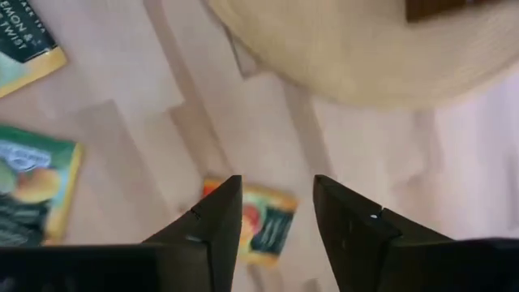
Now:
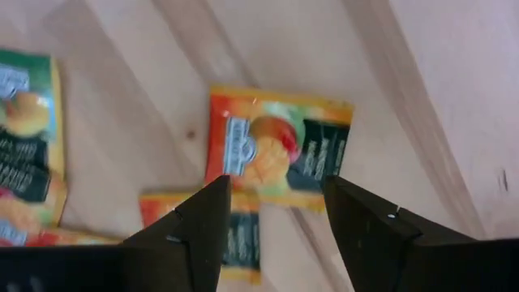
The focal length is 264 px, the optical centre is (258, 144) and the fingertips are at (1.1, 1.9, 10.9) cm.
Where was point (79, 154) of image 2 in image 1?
[79, 219]
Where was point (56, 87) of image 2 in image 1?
[74, 166]
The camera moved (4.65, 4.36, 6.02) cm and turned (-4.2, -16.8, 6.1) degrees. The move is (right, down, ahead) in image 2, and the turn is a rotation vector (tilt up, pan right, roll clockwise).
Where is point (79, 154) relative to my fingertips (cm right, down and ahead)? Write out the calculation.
Same point in image 1: (79, 219)
Lens distortion: small
With the camera's turn undone = (79, 219) rotated by (4.2, 16.8, -6.1) degrees = (184, 202)
Disparity in x = 184 - 79 = 105 px
Pixels from centre = 184 - 258 = -74 px
Depth = (focal length * move right - pixels from centre * move ahead) / disparity = (264 * 4.65 - (-74) * 6.02) / 105 = (1227.6 - (-445.48)) / 105 = 1673.08 / 105 = 15.9 cm
Right of the camera = (x - centre x) * depth / focal length = (79 - 258) * 15.9 / 264 = -10.8 cm
Down from the camera = (y - centre y) * depth / focal length = (154 - 144) * 15.9 / 264 = 0.6 cm
Offset = (right, down, depth) - fingertips = (-10.8, 0.6, 15.9) - (1.1, 1.9, 10.9) = (-11.9, -1.3, 5.0) cm
Between the fingers? no
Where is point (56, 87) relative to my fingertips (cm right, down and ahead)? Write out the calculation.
Same point in image 1: (74, 166)
Lens distortion: small
With the camera's turn undone = (74, 166) rotated by (4.2, 16.8, -6.1) degrees = (174, 158)
Disparity in x = 174 - 56 = 118 px
Pixels from centre = 174 - 258 = -84 px
Depth = (focal length * move right - pixels from centre * move ahead) / disparity = (264 * 4.65 - (-84) * 6.02) / 118 = (1227.6 - (-505.68)) / 118 = 1733.28 / 118 = 14.7 cm
Right of the camera: about -11.4 cm
Down from the camera: about -3.2 cm
Offset = (right, down, depth) - fingertips = (-11.4, -3.2, 14.7) - (1.1, 1.9, 10.9) = (-12.5, -5.1, 3.8) cm
Between the fingers? no
